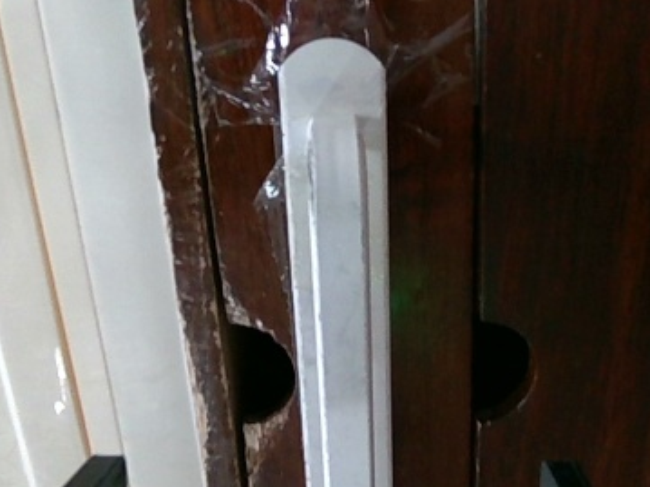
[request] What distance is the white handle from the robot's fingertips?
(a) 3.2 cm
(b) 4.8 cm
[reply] a
